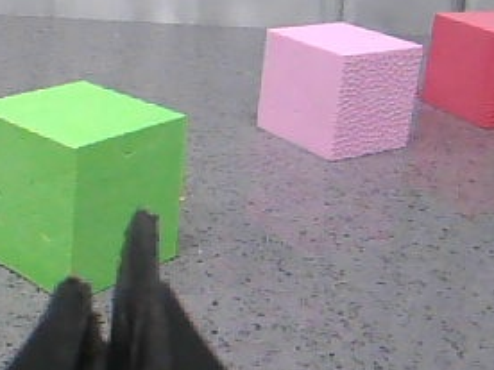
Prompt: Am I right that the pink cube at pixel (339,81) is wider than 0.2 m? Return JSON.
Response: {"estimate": false}

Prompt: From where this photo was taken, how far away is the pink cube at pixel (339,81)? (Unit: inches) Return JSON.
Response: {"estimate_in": 18.3}

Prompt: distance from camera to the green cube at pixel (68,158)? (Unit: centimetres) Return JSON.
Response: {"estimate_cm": 30.5}

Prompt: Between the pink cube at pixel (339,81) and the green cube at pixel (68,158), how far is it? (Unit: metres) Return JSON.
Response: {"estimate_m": 0.211}

